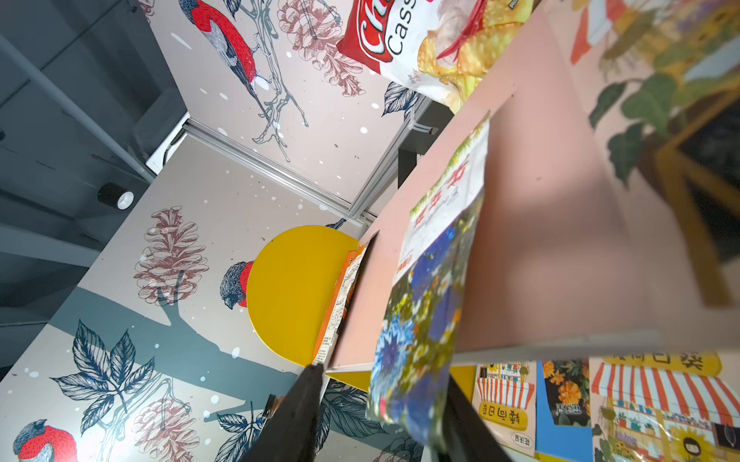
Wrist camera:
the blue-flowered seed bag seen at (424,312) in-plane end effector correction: Right by 19 mm, then up by 18 mm.
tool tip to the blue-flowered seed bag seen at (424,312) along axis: 11 mm.
